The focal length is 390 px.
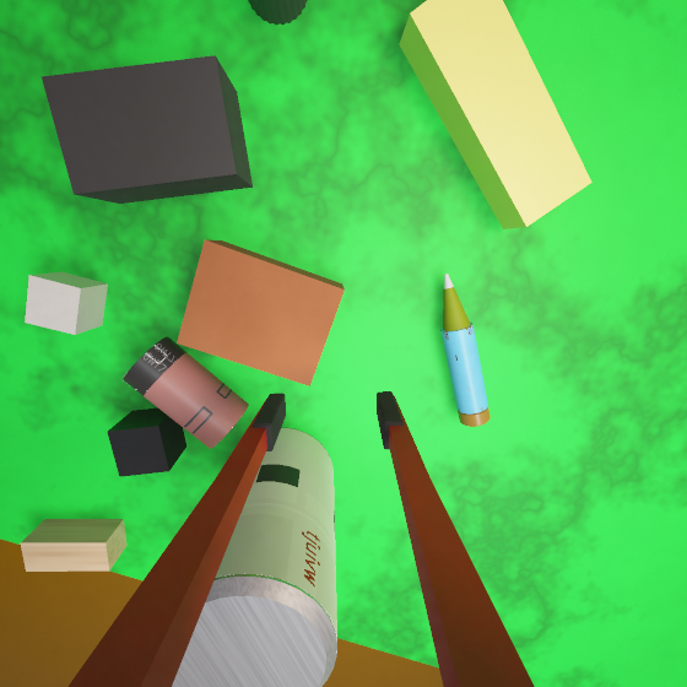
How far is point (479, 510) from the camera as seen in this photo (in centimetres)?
26.9

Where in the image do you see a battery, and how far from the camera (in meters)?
[187, 391], 0.208 meters

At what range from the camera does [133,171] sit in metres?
0.17

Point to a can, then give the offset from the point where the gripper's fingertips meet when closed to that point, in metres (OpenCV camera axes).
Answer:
(274,580), offset (-0.019, 0.057, -0.027)

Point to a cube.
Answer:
(146, 442)

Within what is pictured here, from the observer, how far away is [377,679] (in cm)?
126.2

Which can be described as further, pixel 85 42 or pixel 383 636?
pixel 383 636

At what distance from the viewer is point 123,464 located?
219 mm

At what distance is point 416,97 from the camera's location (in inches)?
8.10

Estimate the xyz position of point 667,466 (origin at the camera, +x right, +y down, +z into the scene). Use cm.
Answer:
(22.3, 8.5, 26.6)

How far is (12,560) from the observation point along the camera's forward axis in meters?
1.10

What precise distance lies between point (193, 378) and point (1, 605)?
4.948 feet

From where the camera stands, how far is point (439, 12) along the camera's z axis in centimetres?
17.3

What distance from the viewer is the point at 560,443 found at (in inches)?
10.19

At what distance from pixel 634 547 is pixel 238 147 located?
370 millimetres

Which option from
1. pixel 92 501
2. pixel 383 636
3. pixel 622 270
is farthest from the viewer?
pixel 383 636

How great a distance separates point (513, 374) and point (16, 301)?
300mm

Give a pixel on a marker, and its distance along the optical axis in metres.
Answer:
(463,360), 0.223 metres

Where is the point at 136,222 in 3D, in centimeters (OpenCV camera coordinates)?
(-11.5, -6.7, 21.6)

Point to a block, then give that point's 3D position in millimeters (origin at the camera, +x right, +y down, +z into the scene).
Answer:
(259, 312), at (-43, -16, 197)

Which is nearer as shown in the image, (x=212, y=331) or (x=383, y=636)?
(x=212, y=331)

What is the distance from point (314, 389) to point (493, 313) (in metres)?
0.12
